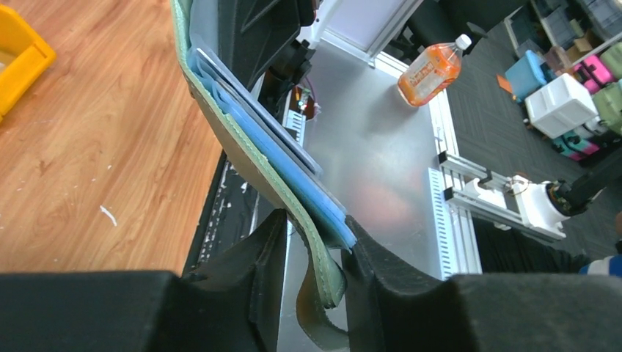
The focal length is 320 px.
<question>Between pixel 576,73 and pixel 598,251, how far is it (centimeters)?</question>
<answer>196.8</answer>
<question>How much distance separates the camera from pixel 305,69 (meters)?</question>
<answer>0.543</answer>
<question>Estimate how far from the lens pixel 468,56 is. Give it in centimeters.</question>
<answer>342.5</answer>
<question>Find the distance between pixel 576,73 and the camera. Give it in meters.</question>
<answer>3.473</answer>
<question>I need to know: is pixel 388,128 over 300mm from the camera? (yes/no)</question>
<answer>Yes</answer>
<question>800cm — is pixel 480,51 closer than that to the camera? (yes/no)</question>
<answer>Yes</answer>
